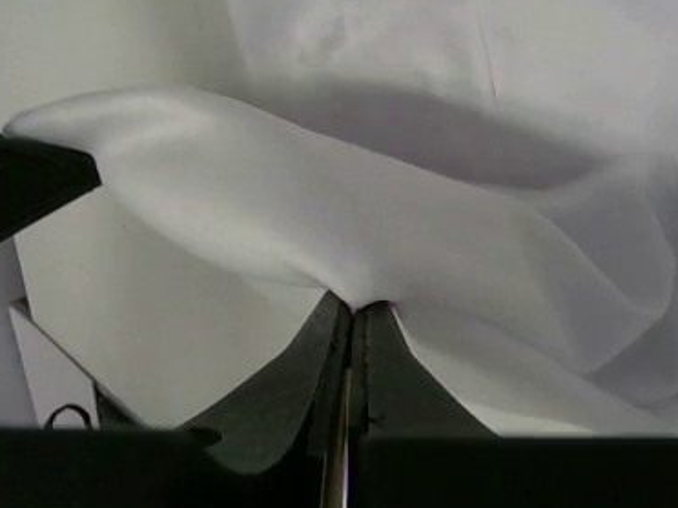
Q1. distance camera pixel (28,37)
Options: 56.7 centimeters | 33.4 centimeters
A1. 56.7 centimeters

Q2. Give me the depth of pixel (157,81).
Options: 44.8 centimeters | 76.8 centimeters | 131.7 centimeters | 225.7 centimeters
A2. 44.8 centimeters

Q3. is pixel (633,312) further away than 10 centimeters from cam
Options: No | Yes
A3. Yes

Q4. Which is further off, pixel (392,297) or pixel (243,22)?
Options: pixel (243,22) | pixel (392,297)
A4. pixel (243,22)

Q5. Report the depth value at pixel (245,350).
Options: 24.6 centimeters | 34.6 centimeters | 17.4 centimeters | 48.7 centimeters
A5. 48.7 centimeters

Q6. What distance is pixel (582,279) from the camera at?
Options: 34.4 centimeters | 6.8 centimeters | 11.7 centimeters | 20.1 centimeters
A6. 20.1 centimeters

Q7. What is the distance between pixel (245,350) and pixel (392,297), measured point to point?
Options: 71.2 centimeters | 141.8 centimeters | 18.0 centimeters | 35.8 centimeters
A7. 35.8 centimeters

